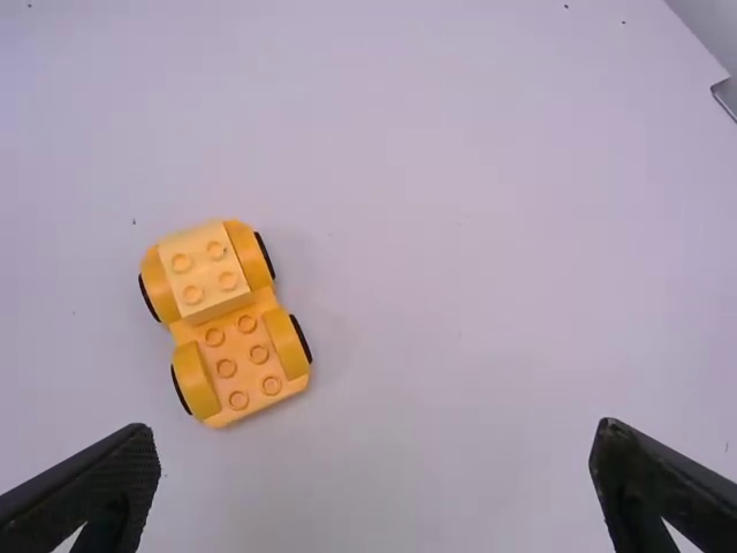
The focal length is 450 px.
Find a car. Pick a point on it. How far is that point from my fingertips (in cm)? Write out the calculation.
Where the fingertips would meet: at (373, 447), depth ~ 9.5 cm
Car: at (242, 357), depth ~ 21.0 cm
Ahead = object depth - fingertip depth = 21.0 - 9.5 = 11.5 cm
Right of the fingertips ~ -6.0 cm
Down from the fingertips ~ 0.0 cm
Total distance = sqrt(ahead**2 + right**2 + down**2) = sqrt(11.5**2 + (-6.0)**2 + 0.0**2) = 13.0 cm
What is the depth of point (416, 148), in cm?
28.5
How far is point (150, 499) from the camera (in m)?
0.093
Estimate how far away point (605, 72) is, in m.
0.332
